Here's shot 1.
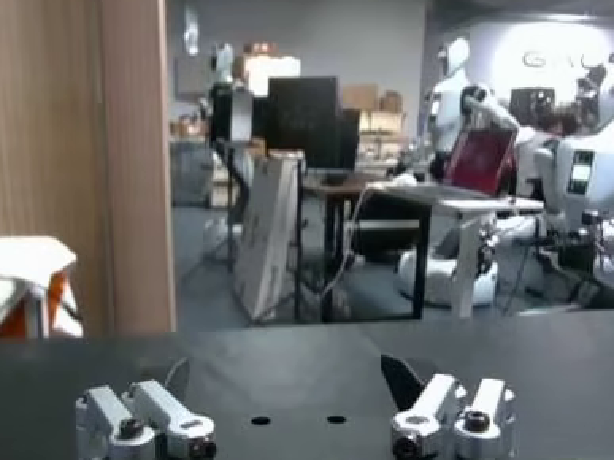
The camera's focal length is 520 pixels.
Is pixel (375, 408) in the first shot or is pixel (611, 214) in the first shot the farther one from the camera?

pixel (611, 214) in the first shot

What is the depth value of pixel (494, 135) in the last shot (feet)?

6.4

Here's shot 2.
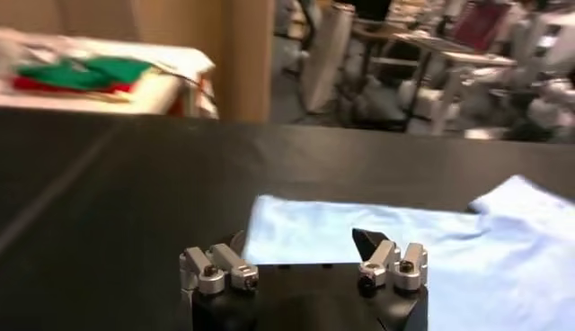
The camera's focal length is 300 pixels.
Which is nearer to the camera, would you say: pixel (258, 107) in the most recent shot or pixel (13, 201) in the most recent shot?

pixel (13, 201) in the most recent shot

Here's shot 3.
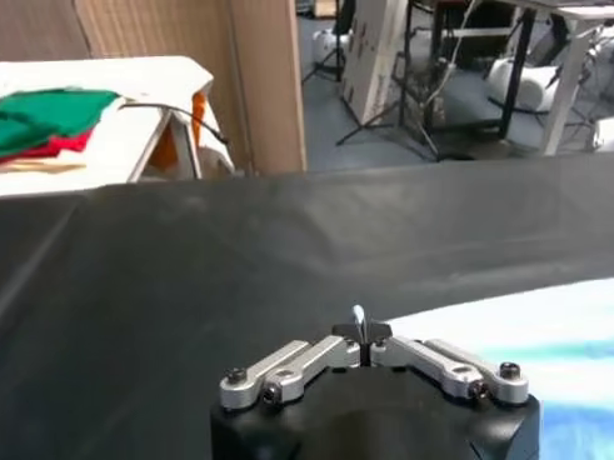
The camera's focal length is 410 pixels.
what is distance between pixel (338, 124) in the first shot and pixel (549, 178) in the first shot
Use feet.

2.9

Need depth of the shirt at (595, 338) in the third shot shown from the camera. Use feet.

0.9

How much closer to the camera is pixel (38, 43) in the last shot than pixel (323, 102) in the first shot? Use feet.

2.6

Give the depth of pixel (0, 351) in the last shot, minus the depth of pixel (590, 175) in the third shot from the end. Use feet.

-5.4

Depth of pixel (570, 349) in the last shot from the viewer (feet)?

0.9

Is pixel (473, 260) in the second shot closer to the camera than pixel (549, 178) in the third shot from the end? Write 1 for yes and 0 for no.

1

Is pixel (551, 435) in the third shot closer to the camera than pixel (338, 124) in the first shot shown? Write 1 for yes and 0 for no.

1

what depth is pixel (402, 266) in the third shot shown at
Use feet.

1.2

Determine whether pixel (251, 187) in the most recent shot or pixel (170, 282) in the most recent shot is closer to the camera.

pixel (170, 282) in the most recent shot

